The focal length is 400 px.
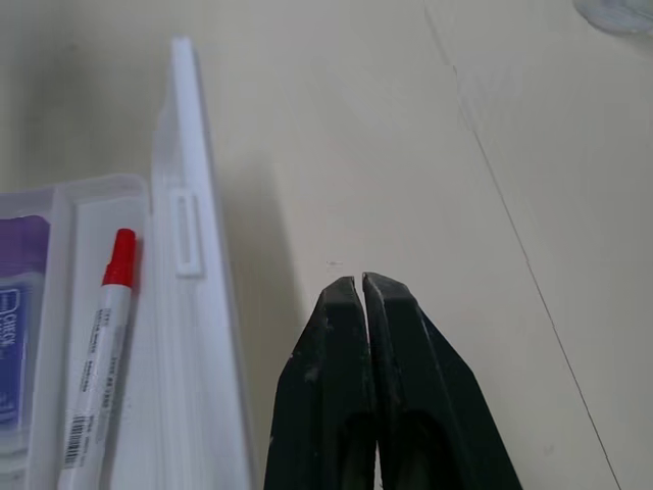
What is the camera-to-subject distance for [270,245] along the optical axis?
219 millimetres

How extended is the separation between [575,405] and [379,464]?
172mm

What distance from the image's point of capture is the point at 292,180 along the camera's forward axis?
241 mm

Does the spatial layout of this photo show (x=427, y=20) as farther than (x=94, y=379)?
Yes

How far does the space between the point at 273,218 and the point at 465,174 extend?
0.126 m

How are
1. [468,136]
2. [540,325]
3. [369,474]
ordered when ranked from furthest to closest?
1. [468,136]
2. [540,325]
3. [369,474]

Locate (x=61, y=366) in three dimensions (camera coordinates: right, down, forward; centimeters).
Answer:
(-11.8, 5.5, 18.1)

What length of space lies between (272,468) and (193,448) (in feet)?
0.422

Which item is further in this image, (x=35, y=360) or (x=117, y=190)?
(x=117, y=190)

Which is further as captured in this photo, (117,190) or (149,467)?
(117,190)

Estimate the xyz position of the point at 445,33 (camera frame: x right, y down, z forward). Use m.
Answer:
(0.100, -0.172, 0.324)

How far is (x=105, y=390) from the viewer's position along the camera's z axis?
0.168 metres

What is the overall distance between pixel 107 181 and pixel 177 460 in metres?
0.155

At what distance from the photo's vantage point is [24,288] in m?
0.183

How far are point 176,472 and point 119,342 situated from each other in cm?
6.0

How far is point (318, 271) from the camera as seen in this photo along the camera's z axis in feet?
0.701

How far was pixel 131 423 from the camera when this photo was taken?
0.566 ft

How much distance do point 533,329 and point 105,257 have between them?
0.226m

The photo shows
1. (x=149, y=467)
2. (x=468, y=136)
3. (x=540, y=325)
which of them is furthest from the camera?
(x=468, y=136)

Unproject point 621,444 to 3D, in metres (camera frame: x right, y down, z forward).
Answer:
(0.140, 0.093, 0.187)

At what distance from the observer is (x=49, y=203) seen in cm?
22.1

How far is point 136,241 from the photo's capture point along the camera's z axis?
211mm

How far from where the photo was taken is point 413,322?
0.235ft
